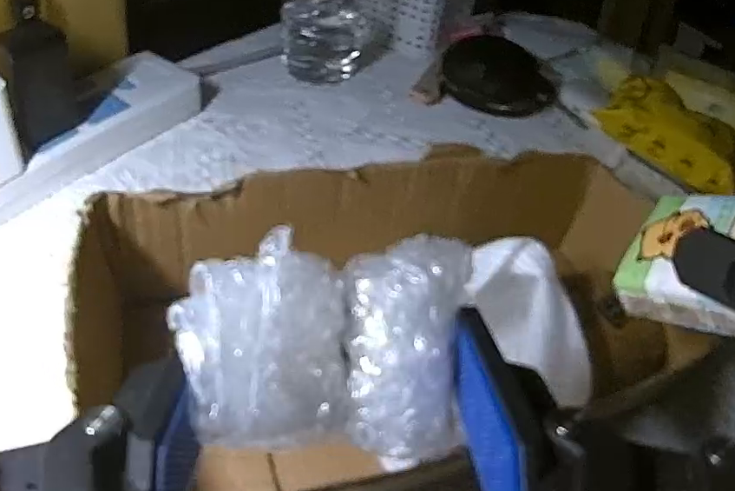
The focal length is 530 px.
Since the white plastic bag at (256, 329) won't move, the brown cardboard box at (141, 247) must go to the right in the image to meet it.
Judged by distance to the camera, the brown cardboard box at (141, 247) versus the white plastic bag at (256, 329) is farther.
